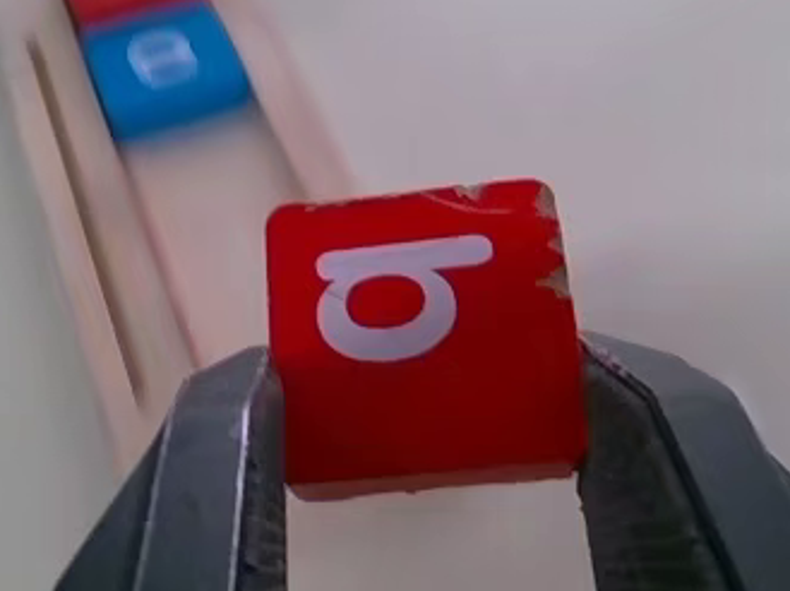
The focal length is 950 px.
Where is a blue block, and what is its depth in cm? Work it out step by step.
Location: (164, 66)
Endpoints: (95, 88), (233, 49)
Size in the image = sqrt((233 - 95)^2 + (88 - 49)^2) = 143 px
Real size ≈ 3.3 cm
Depth = focal length * real size / size in the image = 950 * 3.3 / 143 = 21.9 cm
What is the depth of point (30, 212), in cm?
20.4
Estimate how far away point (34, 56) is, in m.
0.228
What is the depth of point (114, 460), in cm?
16.7
